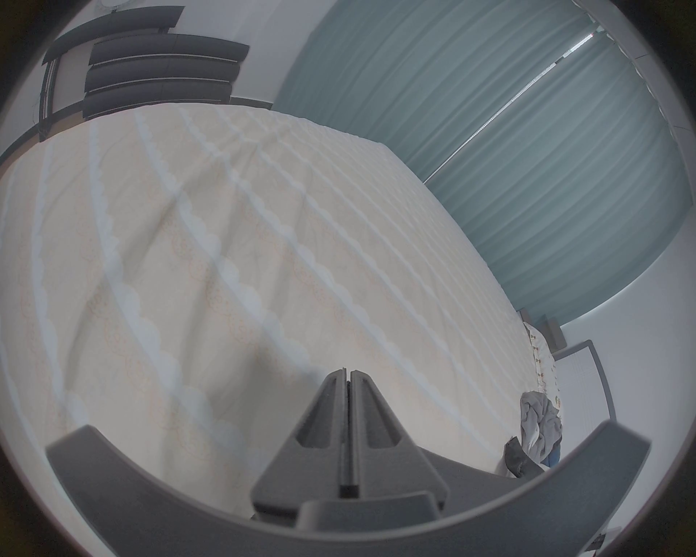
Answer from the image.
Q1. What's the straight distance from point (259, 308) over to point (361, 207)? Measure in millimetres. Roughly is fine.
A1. 259 mm.

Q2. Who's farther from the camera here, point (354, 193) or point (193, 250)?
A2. Point (354, 193).

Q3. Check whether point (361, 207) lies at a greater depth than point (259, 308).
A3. Yes.

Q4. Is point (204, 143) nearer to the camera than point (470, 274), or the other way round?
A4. Point (204, 143).

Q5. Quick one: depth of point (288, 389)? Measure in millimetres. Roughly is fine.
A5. 124 mm.

